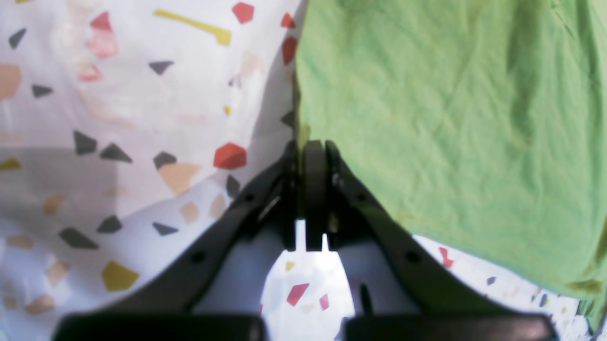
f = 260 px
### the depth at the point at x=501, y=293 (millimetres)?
~213 millimetres

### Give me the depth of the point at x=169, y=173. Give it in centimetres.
~10.7 centimetres

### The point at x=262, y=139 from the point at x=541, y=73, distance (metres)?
~0.207 metres

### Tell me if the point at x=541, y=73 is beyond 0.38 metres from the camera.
No

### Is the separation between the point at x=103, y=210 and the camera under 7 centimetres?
No

